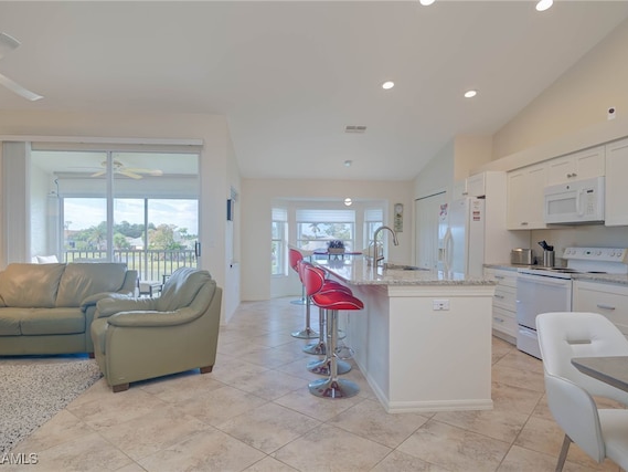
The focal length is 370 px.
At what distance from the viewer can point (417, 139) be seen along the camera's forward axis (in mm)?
5743

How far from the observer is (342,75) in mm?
4191

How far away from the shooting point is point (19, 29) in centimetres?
344

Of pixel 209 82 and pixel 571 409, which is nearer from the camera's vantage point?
pixel 571 409

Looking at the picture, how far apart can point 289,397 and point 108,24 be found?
3.68 metres

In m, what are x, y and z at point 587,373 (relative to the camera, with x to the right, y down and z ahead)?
(1.00, 0.50, 1.33)

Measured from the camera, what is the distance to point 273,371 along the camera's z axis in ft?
11.1

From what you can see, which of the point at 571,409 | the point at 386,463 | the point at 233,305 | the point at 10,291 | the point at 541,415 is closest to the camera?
the point at 571,409

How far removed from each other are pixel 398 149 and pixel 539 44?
2.44m

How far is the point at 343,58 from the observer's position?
3.90m

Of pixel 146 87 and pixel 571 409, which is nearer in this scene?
pixel 571 409

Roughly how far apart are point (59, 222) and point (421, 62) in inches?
200

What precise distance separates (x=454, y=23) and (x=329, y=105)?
1.73 metres

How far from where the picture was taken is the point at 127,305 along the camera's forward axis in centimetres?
346

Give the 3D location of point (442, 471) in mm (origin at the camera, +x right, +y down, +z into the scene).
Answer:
(673, 1235, 1922)

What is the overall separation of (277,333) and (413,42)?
371cm

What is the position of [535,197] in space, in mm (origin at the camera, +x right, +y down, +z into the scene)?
(2697, -470, 4445)

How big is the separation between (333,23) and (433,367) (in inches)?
123

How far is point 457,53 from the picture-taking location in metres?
3.91

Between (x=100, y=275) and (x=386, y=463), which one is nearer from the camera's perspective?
(x=386, y=463)

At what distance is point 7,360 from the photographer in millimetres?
3616

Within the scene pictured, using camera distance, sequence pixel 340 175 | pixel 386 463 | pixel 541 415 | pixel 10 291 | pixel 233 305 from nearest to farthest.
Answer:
pixel 386 463, pixel 541 415, pixel 10 291, pixel 233 305, pixel 340 175

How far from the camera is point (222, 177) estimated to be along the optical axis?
4928 mm
